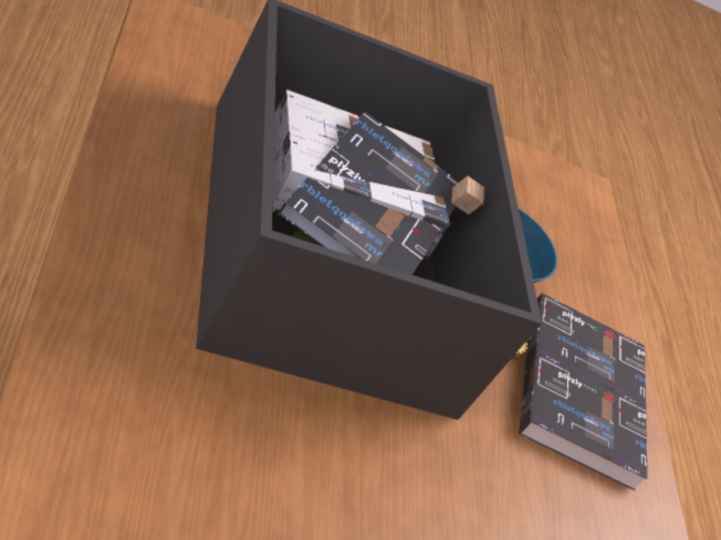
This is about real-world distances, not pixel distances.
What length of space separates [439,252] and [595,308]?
0.813ft

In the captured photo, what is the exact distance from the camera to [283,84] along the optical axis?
4.524ft

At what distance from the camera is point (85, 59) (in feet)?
8.482

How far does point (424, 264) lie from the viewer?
1379 mm

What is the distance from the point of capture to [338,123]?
1.299 meters

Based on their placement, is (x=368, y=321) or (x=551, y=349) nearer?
(x=368, y=321)

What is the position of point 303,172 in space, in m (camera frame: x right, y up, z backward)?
(-0.059, 0.102, -1.183)

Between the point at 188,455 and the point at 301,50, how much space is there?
1.759ft

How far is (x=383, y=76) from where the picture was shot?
1376 millimetres

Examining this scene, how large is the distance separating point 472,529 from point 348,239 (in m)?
0.318

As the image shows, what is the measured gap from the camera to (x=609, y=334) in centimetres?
141.8

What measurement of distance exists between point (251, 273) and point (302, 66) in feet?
1.294

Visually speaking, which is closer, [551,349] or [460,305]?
[460,305]

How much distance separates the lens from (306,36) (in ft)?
4.371

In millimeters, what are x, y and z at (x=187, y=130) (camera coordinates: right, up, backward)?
(-206, 166, -1352)

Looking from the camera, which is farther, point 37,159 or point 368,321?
point 37,159

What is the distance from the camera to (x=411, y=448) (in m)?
1.169

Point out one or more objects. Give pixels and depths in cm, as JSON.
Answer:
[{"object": "cube", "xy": [468, 194], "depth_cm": 126.5}, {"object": "book", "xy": [586, 393], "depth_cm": 131.7}]
